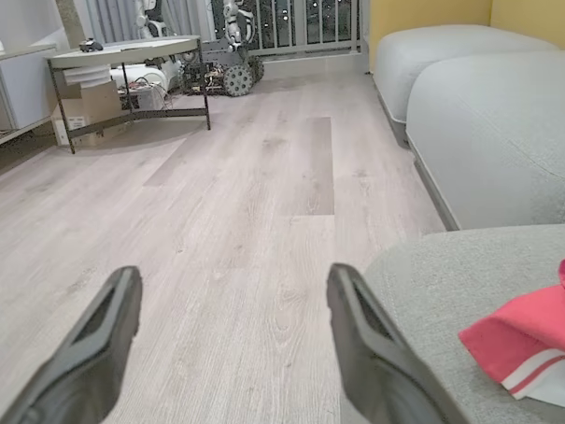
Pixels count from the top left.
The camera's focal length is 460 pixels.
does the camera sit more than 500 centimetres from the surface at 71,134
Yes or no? no
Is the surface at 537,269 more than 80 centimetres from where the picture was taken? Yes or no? no
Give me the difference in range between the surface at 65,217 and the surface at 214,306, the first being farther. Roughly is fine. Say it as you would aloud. fifty-two centimetres
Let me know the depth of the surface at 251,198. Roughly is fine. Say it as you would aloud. one hundred fifty-eight centimetres
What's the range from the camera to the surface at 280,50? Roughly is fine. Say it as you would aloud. three hundred eighty-seven centimetres
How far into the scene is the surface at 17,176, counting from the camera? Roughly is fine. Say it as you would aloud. two hundred one centimetres
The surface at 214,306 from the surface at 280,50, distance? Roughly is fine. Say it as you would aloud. three hundred twenty-four centimetres
